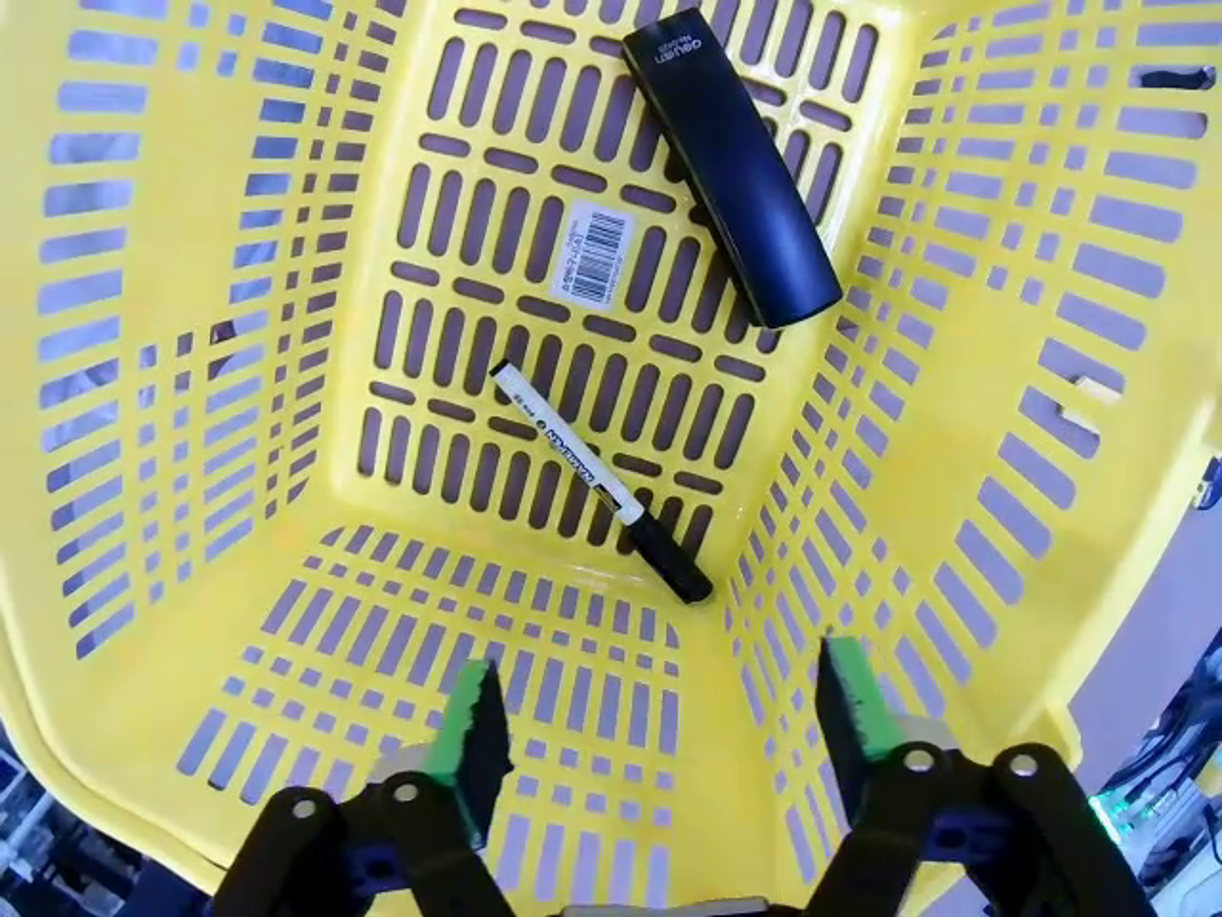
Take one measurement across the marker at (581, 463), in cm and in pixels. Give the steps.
Actual size ≈ 13.7 cm
Edges: (493, 367), (704, 598)
Size in pixels = √((704 - 493)² + (598 - 367)²) = 313 px
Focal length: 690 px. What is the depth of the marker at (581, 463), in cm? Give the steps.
Distance from the camera = focal length × actual size / size in pixels = 690 × 13.7 / 313 = 30.2 cm
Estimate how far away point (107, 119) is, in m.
0.11
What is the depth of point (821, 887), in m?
0.08
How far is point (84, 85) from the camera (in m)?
0.10
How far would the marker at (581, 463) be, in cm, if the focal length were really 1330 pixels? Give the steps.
Distance from the camera = focal length × actual size / size in pixels = 1330 × 13.7 / 313 = 58.2 cm
